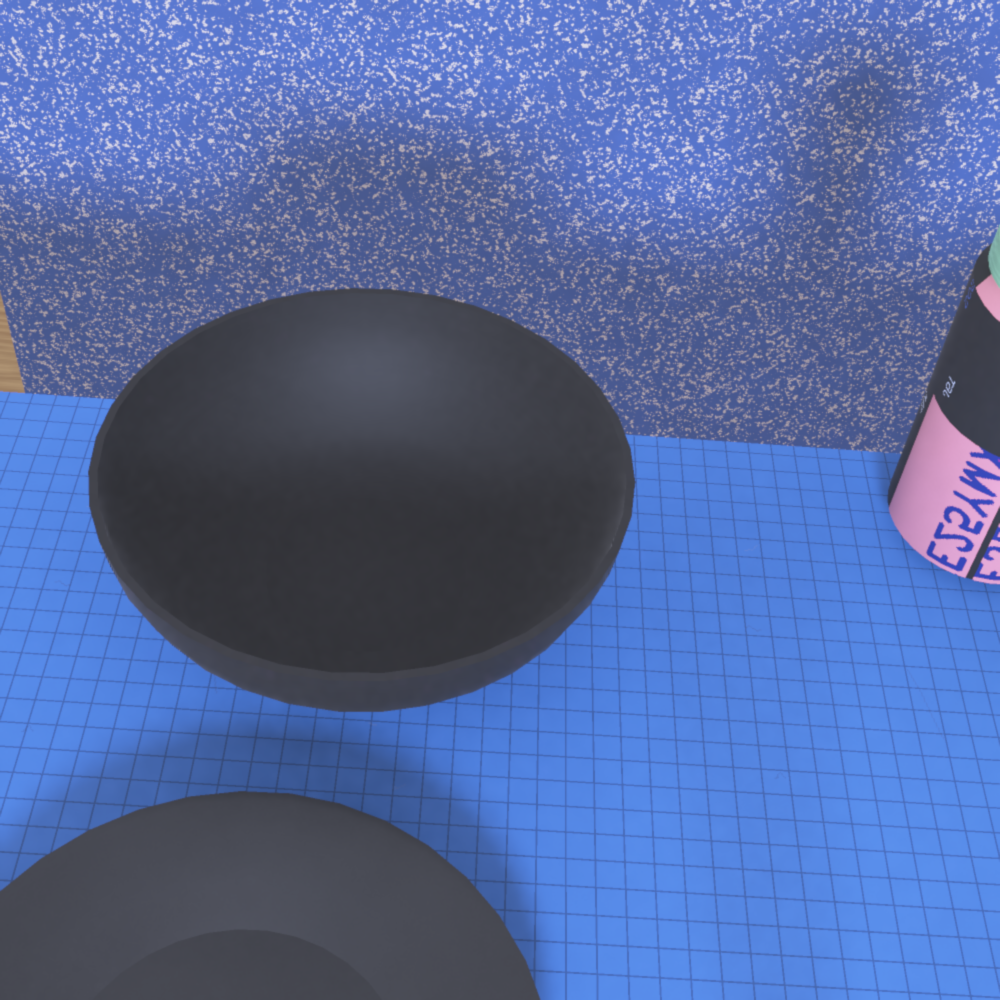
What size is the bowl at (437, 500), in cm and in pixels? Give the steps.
Real span ≈ 18.0 cm
Edge pixels: (89, 500), (632, 500)
Span in the image = 632 - 89 = 543 px
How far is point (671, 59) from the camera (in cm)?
84.5
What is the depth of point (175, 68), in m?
0.859
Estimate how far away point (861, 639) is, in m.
0.528
